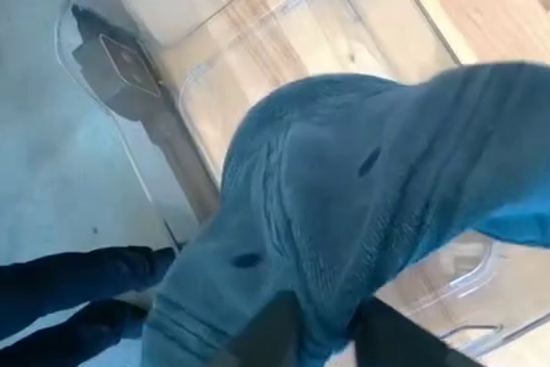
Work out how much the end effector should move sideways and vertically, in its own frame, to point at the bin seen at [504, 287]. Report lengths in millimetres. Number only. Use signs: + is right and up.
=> [125, -69]
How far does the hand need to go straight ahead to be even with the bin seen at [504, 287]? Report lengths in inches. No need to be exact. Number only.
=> 6
